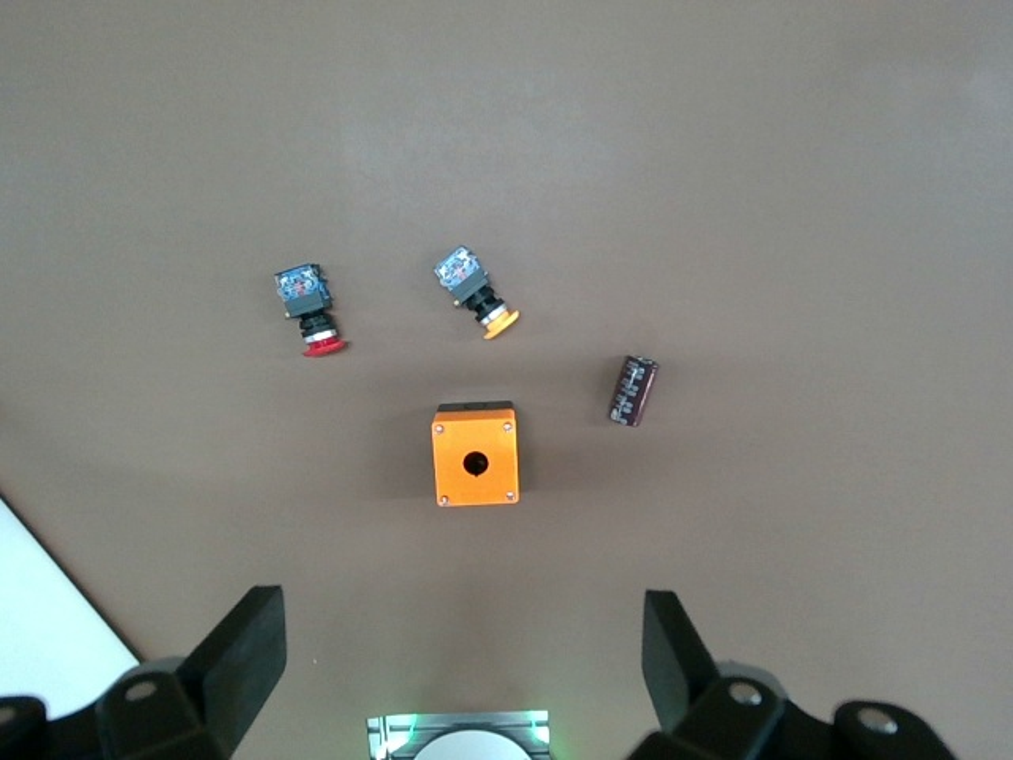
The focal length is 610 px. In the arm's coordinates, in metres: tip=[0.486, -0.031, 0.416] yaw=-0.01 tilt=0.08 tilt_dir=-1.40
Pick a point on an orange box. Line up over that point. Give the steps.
Orange box: pixel (475, 455)
Where the gripper would land: (487, 360)
Error right in the picture ~ -0.011 m
Error up in the picture ~ -0.077 m
Picture right, in the arm's axes = (cos(yaw), sin(yaw)) = (cos(-0.01), sin(-0.01)) = (1.000, -0.010)
Picture up, in the arm's axes = (-sin(yaw), cos(yaw)) = (0.010, 1.000)
Move = error right * picture right + error up * picture up = -0.011 * (1.000, -0.010) + (-0.077) * (0.010, 1.000) = (-0.012, -0.077) m
Goal = tip + move = (0.486, -0.031) + (-0.012, -0.077) = (0.474, -0.108) m
Distance to move = sqrt((-0.012)**2 + (-0.077)**2) = 0.078 m
Lined up before the move (within 0.02 m)? 0.078 >= 0.02, so no
